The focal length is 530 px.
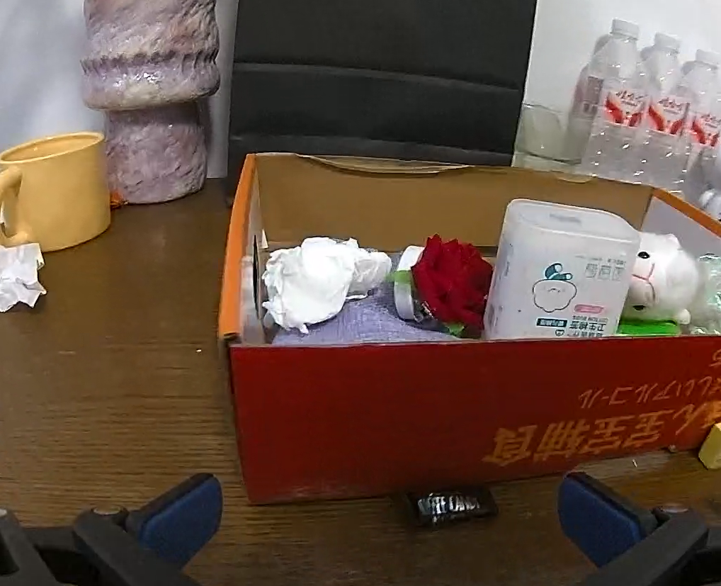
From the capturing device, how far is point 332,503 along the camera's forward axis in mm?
184

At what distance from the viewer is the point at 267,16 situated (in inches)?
15.71

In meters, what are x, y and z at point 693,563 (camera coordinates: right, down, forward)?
(0.060, 0.047, 0.071)

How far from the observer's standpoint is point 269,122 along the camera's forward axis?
44.0 centimetres

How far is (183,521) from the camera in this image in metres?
0.109

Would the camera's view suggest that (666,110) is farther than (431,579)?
Yes

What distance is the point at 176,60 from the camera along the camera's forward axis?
16.00 inches

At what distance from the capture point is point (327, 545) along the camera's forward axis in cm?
16.7

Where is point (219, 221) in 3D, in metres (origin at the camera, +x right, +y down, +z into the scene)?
(-0.117, -0.061, 0.430)

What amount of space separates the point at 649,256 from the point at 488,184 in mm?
149

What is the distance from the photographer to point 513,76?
0.429m

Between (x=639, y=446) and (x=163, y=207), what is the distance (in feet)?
1.386

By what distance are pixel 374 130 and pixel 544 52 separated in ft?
0.815

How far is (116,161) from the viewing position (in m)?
0.448

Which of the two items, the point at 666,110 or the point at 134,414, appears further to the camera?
the point at 666,110

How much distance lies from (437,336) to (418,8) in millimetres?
303

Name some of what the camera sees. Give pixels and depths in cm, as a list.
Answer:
- crumpled tissue (309, 288): 26.1 cm
- red cardboard box (365, 410): 16.0 cm
- small black packet (451, 504): 17.6 cm
- white wipes tub (557, 276): 22.9 cm
- purple vase (150, 71): 39.9 cm
- black paper bag (386, 20): 41.0 cm

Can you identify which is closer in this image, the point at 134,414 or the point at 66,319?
the point at 134,414
